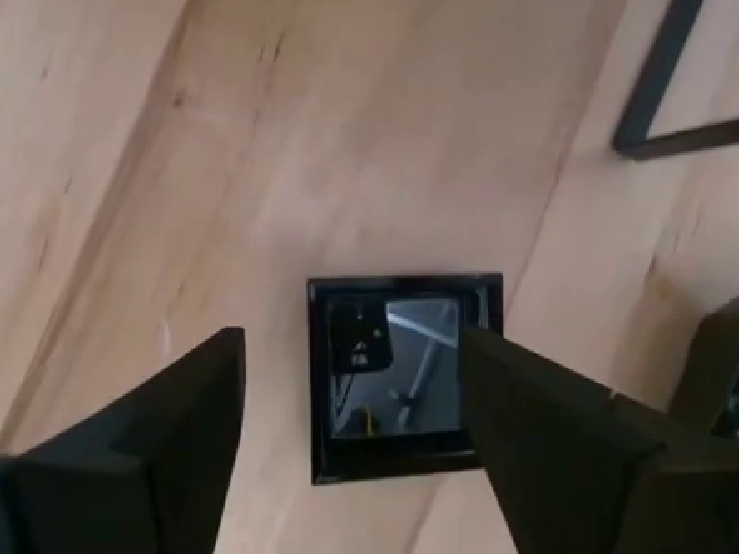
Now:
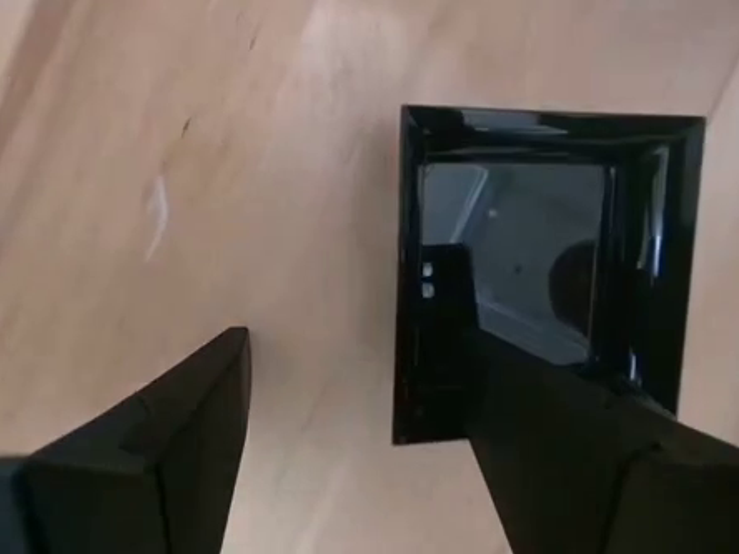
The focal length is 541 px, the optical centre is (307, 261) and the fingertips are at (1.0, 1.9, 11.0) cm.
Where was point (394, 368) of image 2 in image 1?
[311, 431]
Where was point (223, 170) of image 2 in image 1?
[205, 315]
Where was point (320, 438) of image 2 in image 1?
[269, 481]
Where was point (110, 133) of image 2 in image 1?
[135, 296]
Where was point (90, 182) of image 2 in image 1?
[123, 325]
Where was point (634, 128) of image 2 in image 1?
[461, 280]
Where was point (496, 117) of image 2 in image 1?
[366, 282]
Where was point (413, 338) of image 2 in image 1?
[320, 416]
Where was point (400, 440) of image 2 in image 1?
[316, 481]
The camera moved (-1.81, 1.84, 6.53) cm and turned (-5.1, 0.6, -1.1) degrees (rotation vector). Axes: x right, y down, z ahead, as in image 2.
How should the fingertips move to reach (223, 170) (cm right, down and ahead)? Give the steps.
Same point in image 1: (205, 315)
Lens distortion: small
Without the rotation = (205, 315) rotated by (5.1, -0.6, 1.1) degrees = (199, 265)
Parallax in y = 265 - 170 = 95 px
Pixels from centre = 265 - 261 = 4 px
Depth = (focal length * move down - pixels from centre * move ahead) / parallax = (541 * 1.84 - 4 * 6.53) / 95 = (995.44 - 26.12) / 95 = 969.32 / 95 = 10.2 cm
Right of the camera = (x - centre x) * depth / focal length = (223 - 307) * 10.2 / 541 = -1.6 cm
Down from the camera = (y - centre y) * depth / focal length = (170 - 261) * 10.2 / 541 = -1.7 cm
Offset = (right, down, depth) - fingertips = (-1.6, -1.7, 10.2) - (1.0, 1.9, 11.0) = (-2.6, -3.6, -0.8) cm
Is that point where the fingertips would close? no
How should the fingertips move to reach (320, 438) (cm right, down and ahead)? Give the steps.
Same point in image 1: (269, 481)
Lens distortion: small
Without the rotation = (269, 481) rotated by (5.1, -0.6, 1.1) degrees = (261, 426)
Parallax in x = 261 - 320 = -59 px
Pixels from centre = 261 - 307 = -46 px
Depth = (focal length * move right - pixels from centre * move ahead) / parallax = (541 * (-1.81) - (-46) * 6.53) / (-59) = (-979.21 - (-300.38)) / (-59) = -678.83 / (-59) = 11.5 cm
Right of the camera = (x - centre x) * depth / focal length = (320 - 307) * 11.5 / 541 = 0.3 cm
Down from the camera = (y - centre y) * depth / focal length = (438 - 261) * 11.5 / 541 = 3.8 cm
Offset = (right, down, depth) - fingertips = (0.3, 3.8, 11.5) - (1.0, 1.9, 11.0) = (-0.7, 1.9, 0.5) cm
Is that point where the fingertips would close? no
